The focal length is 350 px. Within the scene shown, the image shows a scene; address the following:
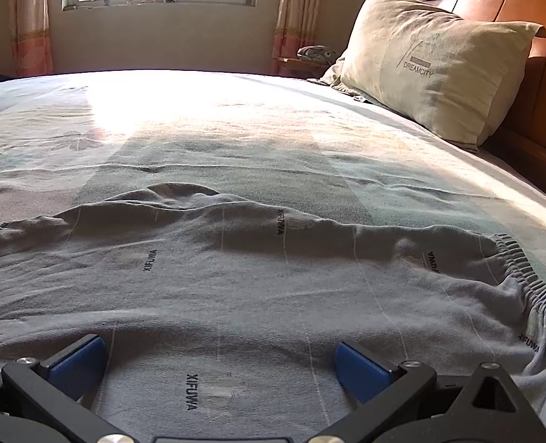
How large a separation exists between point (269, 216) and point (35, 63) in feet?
8.691

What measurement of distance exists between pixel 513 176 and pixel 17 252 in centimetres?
73.2

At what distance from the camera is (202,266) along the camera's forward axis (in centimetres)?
19.4

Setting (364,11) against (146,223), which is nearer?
(146,223)

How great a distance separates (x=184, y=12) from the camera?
2.172 m

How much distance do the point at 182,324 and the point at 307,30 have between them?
8.156 feet

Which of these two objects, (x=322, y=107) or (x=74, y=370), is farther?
(x=322, y=107)

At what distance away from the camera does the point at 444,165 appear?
507mm

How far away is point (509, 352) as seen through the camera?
0.157 meters

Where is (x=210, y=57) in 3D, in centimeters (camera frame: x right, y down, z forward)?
(-40.2, -117.4, 232.8)

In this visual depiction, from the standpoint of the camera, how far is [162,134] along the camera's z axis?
430mm

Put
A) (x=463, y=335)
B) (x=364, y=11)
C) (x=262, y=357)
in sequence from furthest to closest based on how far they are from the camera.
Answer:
(x=364, y=11) > (x=463, y=335) > (x=262, y=357)

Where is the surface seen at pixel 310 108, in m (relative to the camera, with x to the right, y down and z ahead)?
(0.080, -0.229, 0.700)

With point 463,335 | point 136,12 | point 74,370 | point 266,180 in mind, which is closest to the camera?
point 74,370

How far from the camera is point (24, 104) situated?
0.588m

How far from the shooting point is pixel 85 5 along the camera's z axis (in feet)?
6.720

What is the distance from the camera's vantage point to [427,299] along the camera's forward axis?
0.195m

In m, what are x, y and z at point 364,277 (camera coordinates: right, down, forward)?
(0.055, 0.032, 0.209)

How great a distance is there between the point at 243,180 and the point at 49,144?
26.7 centimetres

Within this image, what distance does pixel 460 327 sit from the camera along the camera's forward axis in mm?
171

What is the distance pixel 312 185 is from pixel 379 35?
79.4 cm

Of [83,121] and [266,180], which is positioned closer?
[266,180]

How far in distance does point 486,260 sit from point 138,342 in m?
0.218
